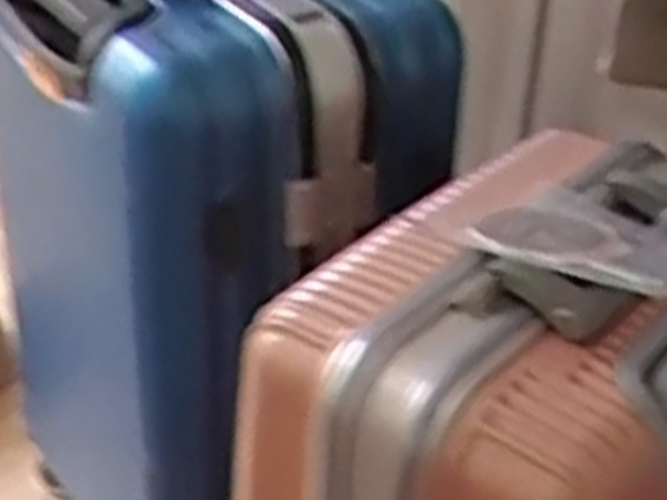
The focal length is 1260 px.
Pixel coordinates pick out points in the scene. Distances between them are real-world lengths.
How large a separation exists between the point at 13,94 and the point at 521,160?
467 millimetres

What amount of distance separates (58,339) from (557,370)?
66.3cm

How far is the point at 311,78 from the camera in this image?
0.930 meters

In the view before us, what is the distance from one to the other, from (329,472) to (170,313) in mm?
325

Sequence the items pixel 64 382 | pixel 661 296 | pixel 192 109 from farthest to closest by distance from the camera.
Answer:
pixel 64 382, pixel 192 109, pixel 661 296

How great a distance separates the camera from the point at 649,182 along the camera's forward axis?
847 millimetres

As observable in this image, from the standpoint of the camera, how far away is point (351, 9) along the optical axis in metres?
0.992

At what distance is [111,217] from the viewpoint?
1002 mm

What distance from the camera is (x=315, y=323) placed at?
0.741 meters

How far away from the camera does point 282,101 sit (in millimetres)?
919

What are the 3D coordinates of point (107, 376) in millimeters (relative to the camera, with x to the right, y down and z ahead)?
(-205, 115, 1132)

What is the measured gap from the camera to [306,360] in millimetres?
729

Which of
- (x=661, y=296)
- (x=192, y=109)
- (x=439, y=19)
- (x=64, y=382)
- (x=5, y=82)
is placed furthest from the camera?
(x=64, y=382)

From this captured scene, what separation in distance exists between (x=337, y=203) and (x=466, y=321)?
0.284m

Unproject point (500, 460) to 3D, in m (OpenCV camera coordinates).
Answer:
(0.088, 0.111, 0.660)

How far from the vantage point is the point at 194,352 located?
3.324 ft

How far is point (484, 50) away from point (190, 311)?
2.096 feet

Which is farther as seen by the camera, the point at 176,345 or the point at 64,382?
the point at 64,382

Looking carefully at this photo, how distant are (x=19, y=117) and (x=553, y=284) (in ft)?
1.945

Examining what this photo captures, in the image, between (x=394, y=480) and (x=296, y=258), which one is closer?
(x=394, y=480)

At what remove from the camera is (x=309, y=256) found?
1000 millimetres

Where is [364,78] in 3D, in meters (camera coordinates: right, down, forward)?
(0.023, -0.129, 0.953)

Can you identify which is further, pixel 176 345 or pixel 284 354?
pixel 176 345
